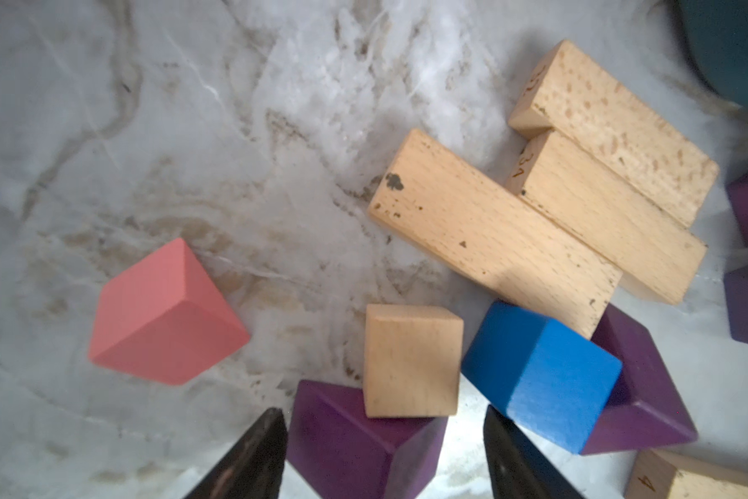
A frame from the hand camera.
Which way is the magenta-toned purple brick located at (645, 419) from the gripper, left or right? Tell me briefly. Right, as far as I can tell.
Estimate the gripper-frame move that brings the fingertips to the small plain wooden cube located at (413, 335). Reply in plain English. 0.8 cm to the right, 3.1 cm up and 0.4 cm forward from the fingertips.
Quick one: depth of the magenta-toned purple brick located at (645, 419)? Tell me briefly. About 8.6 cm.
